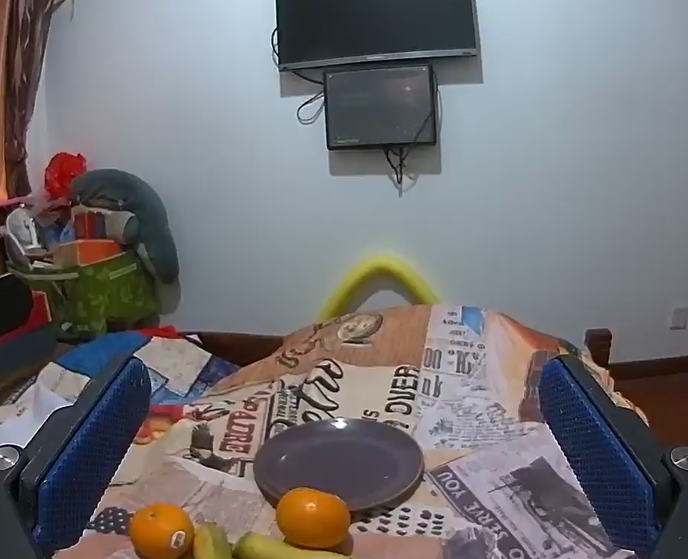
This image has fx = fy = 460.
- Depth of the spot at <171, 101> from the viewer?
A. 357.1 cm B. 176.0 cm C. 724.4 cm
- B
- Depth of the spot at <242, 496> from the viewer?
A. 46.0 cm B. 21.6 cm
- A
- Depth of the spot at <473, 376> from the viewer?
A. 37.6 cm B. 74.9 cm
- B
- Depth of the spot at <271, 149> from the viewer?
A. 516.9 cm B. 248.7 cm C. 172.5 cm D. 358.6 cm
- C
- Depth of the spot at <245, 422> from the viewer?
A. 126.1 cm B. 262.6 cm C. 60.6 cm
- C
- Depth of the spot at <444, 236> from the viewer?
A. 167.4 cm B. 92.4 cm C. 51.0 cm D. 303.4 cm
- A
